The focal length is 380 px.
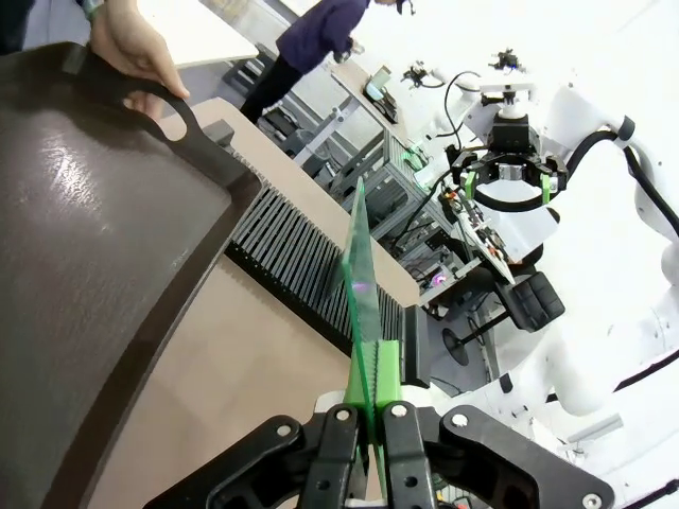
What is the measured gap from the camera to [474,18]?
10.277 feet

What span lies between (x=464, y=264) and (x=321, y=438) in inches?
111.47

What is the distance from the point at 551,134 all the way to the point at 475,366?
3.25 m

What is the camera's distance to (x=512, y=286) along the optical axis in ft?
10.07

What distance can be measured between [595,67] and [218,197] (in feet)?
14.61

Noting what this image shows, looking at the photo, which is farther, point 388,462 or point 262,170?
point 262,170

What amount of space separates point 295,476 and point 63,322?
0.584 ft

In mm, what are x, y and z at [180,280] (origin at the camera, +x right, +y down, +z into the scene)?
(-119, 15, 273)

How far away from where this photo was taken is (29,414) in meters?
0.14

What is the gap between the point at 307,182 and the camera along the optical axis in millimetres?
752

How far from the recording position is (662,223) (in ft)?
1.65

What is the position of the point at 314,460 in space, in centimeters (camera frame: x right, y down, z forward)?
(-0.6, 5.2, 9.0)

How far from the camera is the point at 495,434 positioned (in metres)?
0.09

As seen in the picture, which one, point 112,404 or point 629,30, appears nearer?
point 112,404

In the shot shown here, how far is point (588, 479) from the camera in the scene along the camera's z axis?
0.224ft

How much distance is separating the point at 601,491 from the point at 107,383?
0.23 metres

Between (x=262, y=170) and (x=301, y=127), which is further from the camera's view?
(x=301, y=127)

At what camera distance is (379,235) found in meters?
2.46

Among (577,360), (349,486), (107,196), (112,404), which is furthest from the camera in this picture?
(577,360)

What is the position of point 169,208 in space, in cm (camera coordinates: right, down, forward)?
(-14.9, -4.5, 31.3)

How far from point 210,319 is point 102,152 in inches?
7.88

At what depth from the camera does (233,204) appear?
0.37 metres

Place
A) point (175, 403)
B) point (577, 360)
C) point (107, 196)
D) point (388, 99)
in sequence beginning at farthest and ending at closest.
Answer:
point (388, 99) → point (577, 360) → point (175, 403) → point (107, 196)
